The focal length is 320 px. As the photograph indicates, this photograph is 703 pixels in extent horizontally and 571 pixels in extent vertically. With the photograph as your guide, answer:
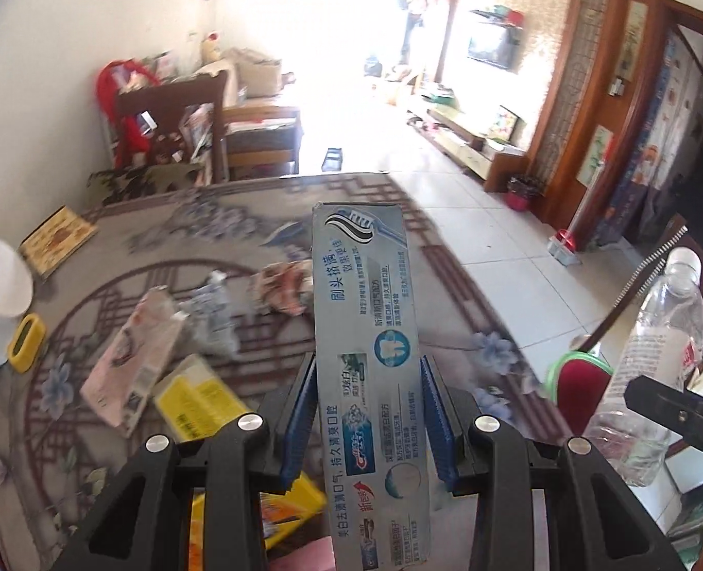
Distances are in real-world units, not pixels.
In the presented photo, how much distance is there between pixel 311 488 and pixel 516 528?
0.181 metres

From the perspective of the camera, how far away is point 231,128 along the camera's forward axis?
185.3 cm

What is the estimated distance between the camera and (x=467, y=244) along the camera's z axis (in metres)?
1.834

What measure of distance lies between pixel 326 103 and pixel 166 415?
4505mm

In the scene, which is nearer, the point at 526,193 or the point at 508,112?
the point at 526,193

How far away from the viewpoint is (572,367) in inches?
18.44

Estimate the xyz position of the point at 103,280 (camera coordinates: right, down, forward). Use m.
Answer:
(-0.390, -0.007, 0.385)

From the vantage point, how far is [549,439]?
275mm

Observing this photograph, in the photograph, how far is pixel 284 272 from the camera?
0.362 metres

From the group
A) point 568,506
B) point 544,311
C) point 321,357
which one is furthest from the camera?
point 544,311

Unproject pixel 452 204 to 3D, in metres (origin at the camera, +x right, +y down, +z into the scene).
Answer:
(0.732, -0.593, 2.179)

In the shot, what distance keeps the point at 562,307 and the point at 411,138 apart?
2.503 meters

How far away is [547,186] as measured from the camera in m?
2.058

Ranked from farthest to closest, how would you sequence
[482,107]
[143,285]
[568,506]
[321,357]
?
[482,107], [143,285], [321,357], [568,506]

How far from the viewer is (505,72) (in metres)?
2.238

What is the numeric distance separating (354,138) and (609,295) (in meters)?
2.700

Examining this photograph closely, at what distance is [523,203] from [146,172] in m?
2.469

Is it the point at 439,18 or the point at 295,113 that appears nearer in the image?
the point at 295,113

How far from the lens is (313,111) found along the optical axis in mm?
3536

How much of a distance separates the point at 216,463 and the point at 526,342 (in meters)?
1.536

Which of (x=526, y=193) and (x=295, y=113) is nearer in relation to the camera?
(x=295, y=113)

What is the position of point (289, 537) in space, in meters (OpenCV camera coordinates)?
(-0.057, 0.214, 0.203)

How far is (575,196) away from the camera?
73.26 inches
